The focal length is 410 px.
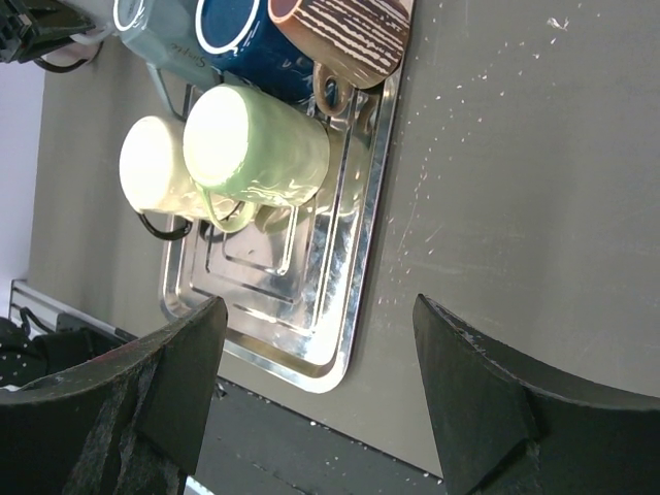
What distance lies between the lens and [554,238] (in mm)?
248

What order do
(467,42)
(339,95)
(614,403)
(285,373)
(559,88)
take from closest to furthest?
1. (614,403)
2. (559,88)
3. (467,42)
4. (339,95)
5. (285,373)

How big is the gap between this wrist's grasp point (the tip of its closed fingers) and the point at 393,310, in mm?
169

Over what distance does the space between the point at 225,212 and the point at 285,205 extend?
2.14 inches

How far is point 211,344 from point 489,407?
0.084 metres

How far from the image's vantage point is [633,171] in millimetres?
226

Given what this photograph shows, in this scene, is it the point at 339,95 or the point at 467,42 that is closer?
the point at 467,42

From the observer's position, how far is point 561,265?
9.65 inches

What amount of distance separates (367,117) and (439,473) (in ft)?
0.892

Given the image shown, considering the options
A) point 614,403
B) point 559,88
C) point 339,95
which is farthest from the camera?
point 339,95

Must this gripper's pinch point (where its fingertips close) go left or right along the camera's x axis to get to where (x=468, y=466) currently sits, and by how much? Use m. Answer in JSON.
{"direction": "right", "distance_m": 0.036}

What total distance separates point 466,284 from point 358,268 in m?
0.083

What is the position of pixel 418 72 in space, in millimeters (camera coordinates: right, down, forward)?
(66, -133, 300)

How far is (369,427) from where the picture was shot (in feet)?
1.038

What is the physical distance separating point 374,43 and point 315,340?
9.23 inches

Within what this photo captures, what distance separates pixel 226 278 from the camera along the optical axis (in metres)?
0.411

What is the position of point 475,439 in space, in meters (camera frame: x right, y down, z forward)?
(0.033, 0.042, 0.089)

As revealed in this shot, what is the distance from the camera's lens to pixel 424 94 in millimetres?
297

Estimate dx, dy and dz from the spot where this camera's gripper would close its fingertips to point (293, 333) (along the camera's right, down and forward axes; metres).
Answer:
(-0.029, 0.053, 0.211)

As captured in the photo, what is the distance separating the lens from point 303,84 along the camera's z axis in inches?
13.31

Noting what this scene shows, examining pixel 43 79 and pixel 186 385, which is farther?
pixel 43 79

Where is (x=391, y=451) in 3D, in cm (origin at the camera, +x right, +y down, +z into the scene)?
(4.7, 15.2, 30.6)

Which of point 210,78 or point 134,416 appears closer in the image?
point 134,416

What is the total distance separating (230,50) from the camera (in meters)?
0.292

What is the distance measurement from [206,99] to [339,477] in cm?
31.5

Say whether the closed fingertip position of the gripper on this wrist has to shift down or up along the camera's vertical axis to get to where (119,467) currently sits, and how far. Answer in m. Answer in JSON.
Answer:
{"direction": "down", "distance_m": 0.018}

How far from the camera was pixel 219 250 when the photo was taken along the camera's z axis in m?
0.418
